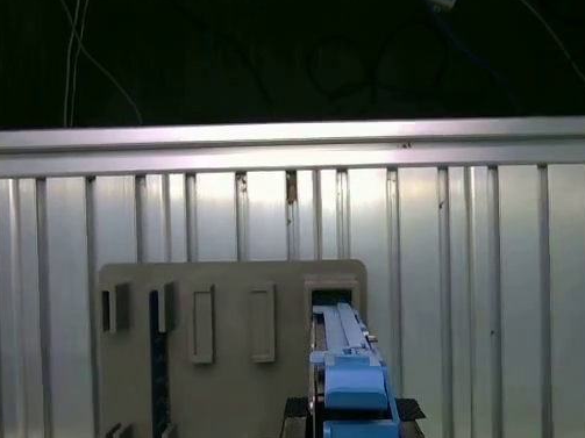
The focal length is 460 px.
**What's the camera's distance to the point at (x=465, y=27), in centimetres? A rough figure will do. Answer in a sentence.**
The depth of the point at (x=465, y=27) is 119cm.

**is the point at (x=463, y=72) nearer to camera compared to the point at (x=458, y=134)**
No

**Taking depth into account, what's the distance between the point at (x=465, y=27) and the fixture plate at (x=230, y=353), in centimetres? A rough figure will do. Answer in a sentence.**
The 3D distance between the point at (x=465, y=27) and the fixture plate at (x=230, y=353) comes to 114cm.

